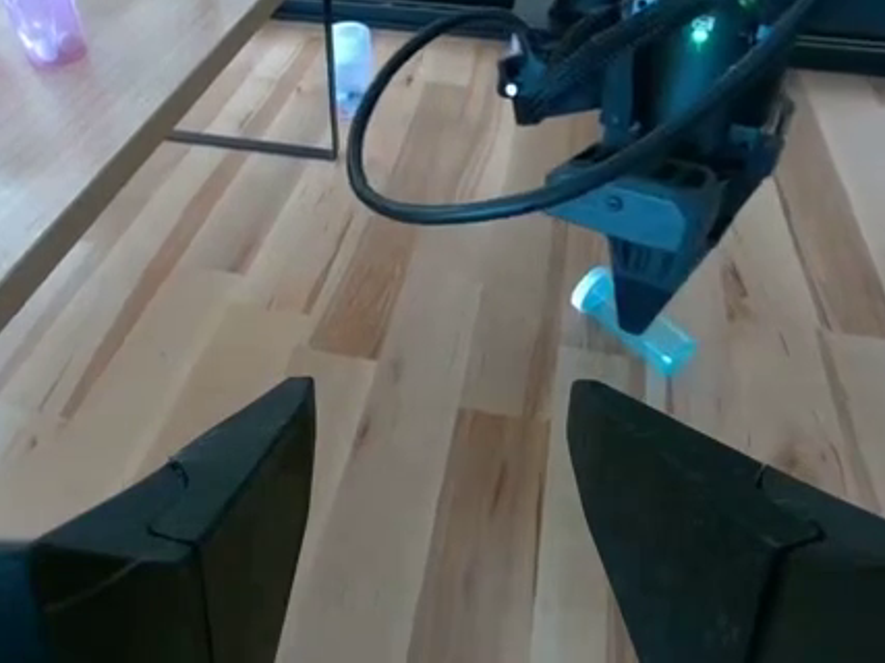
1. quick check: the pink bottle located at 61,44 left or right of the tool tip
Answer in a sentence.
Relative to my fingers, the pink bottle located at 61,44 is on my left.
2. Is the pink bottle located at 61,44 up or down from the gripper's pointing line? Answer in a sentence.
For pointing at the pink bottle located at 61,44, the required vertical shift in the gripper's own frame is up.
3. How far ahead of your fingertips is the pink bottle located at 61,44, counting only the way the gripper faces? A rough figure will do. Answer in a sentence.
The gripper's remaining advance to be level with the pink bottle located at 61,44 is 18 cm.
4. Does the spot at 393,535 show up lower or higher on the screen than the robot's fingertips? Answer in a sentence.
The spot at 393,535 is lower in the picture.
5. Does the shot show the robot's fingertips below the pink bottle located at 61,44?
Yes.
